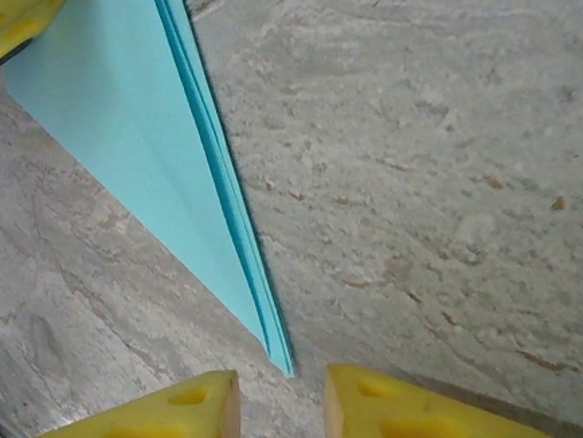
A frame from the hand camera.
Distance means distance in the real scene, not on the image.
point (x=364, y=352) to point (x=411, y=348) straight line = 1cm.
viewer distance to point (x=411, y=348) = 10cm.
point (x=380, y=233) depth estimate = 10cm.
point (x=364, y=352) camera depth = 11cm.
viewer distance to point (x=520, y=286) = 8cm.
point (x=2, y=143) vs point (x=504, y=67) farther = Point (x=2, y=143).
